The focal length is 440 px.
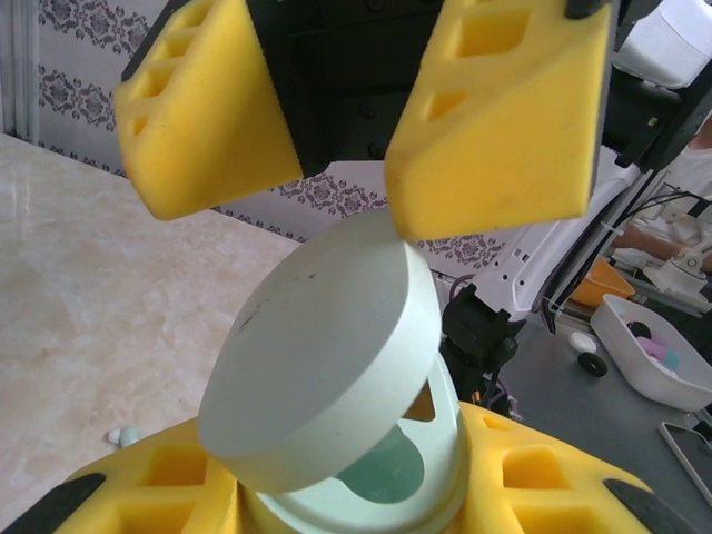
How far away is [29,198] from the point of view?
59.2 centimetres

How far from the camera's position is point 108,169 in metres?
0.803

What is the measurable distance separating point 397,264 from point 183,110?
67mm

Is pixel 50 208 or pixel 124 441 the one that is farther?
pixel 50 208

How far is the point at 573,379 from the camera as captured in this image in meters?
0.711

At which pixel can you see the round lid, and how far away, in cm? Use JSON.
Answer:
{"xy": [317, 367], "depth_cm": 5.8}

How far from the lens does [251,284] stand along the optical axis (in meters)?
0.615

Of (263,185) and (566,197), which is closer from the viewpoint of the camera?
(566,197)

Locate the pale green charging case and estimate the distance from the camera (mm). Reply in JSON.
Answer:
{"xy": [367, 490], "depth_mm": 66}

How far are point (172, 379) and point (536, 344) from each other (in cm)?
60.2

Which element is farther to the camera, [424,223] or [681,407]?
[681,407]

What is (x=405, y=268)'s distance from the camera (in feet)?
0.206

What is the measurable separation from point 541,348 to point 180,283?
0.596m

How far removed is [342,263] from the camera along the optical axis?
7.4cm

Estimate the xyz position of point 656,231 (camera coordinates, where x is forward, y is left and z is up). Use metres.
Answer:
(1.290, -0.919, 0.115)

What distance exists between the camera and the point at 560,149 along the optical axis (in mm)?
68

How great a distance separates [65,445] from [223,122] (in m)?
0.360

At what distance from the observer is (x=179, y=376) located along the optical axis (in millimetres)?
446

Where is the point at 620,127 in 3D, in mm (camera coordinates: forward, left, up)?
(402, -252, 133)
